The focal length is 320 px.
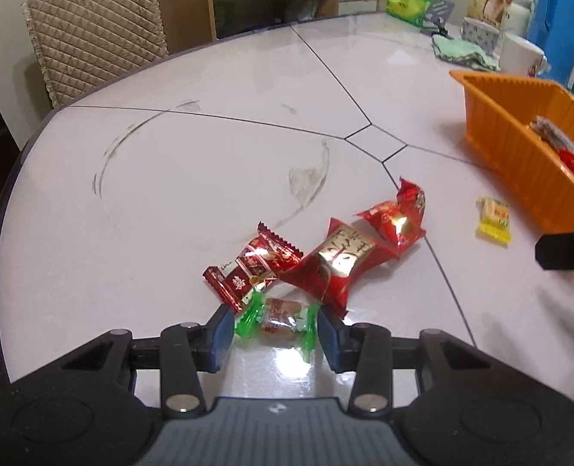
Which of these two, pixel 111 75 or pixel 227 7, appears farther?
pixel 227 7

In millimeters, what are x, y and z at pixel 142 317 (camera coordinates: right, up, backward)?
(-89, -53, -179)

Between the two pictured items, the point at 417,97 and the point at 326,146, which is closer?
the point at 326,146

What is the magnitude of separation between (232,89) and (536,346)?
396mm

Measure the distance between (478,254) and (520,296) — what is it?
0.047 m

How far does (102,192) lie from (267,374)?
207 millimetres

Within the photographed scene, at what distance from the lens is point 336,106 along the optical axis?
0.330 metres

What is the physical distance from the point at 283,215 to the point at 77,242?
0.164 m

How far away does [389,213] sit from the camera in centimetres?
20.7

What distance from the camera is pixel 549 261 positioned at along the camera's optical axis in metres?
0.132

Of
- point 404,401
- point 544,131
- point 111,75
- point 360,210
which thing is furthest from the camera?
point 111,75

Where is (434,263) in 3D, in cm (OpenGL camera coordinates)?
(10.3, -2.1, -20.6)

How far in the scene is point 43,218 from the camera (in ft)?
0.751

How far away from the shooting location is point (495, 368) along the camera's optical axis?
0.211 feet

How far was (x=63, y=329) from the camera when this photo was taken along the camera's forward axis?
0.170 meters

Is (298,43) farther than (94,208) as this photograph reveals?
Yes

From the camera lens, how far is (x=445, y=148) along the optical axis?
0.949 ft

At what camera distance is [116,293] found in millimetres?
189

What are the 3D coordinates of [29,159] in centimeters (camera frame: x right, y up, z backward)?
(-31.1, 9.0, -28.7)

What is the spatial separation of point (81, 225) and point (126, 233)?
0.048 meters

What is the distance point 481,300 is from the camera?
18.7 cm

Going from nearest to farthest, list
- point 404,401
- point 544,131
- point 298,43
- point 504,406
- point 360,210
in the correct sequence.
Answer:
point 504,406 → point 404,401 → point 360,210 → point 544,131 → point 298,43

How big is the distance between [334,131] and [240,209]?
0.131 meters
